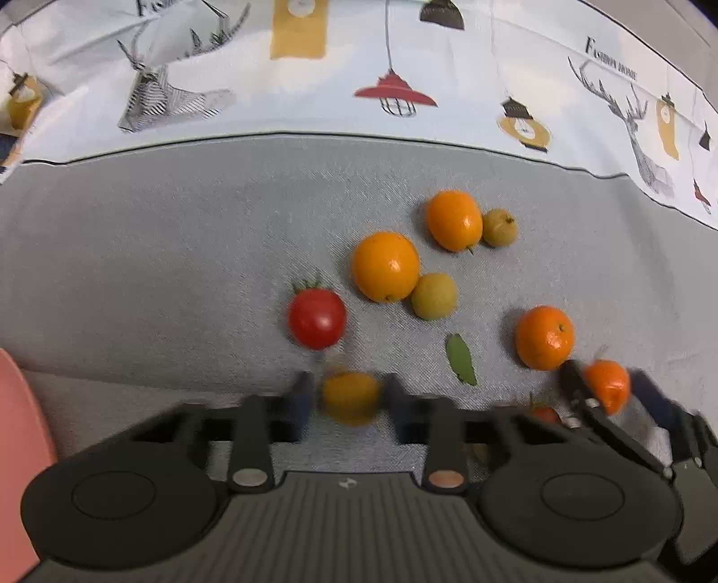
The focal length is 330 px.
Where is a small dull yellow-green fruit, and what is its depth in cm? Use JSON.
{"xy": [435, 296], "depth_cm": 18.0}
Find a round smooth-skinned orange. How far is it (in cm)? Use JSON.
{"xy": [385, 262], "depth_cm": 17.1}
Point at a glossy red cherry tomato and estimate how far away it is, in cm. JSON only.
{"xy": [317, 312], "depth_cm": 16.5}
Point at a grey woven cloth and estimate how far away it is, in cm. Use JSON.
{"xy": [151, 268], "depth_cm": 18.5}
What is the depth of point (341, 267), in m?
0.20
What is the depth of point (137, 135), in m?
0.23
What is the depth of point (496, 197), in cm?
23.5
